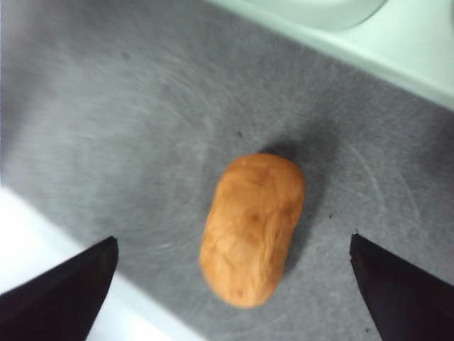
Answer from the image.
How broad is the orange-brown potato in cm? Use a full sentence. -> The real width of the orange-brown potato is roughly 4.9 cm.
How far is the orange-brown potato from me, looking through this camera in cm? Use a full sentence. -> The orange-brown potato is at a depth of 16.8 cm.
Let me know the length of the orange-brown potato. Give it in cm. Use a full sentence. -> The maximum extent of the orange-brown potato is roughly 9.0 cm.
